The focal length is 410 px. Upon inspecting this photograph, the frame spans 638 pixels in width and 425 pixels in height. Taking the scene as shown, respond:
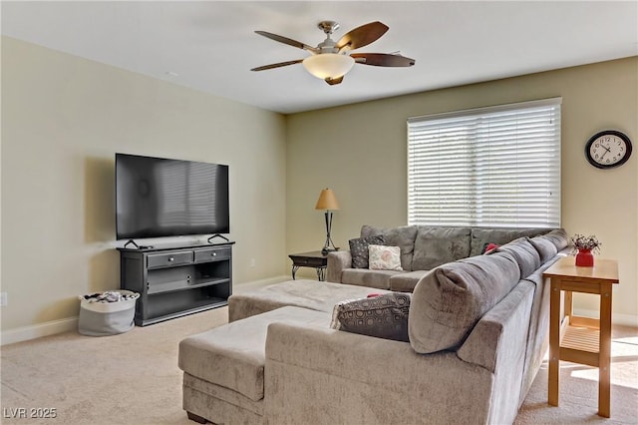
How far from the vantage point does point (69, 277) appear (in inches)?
157

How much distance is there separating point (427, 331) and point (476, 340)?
0.53 feet

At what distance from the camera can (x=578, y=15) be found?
3166 millimetres

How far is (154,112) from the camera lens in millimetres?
4711

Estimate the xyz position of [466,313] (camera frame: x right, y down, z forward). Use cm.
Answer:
(51, 35, 143)

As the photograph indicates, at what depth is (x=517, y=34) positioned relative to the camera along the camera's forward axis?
349 centimetres

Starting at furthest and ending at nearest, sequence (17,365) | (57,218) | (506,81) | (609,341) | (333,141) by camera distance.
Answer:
(333,141) > (506,81) > (57,218) > (17,365) > (609,341)

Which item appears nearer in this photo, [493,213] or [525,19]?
[525,19]

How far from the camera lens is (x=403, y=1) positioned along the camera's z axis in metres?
2.95

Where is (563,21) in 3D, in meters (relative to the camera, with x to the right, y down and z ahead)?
(1.93, -1.51, 3.27)

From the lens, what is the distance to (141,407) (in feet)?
7.93

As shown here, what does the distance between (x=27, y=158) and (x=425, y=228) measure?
4.12m

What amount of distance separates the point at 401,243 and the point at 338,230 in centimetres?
137

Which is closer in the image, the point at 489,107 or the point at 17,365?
the point at 17,365

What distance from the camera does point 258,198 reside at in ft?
20.1

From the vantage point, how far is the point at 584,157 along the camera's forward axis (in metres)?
4.29

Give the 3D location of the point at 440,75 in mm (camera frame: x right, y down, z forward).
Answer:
(1344, -1521, 4586)

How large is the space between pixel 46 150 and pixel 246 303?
7.91 feet

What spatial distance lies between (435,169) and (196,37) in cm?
317

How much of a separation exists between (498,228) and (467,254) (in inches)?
22.2

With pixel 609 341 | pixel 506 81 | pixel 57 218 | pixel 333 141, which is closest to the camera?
pixel 609 341

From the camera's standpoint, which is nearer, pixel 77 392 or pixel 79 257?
pixel 77 392

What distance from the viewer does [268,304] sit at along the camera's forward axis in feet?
10.2
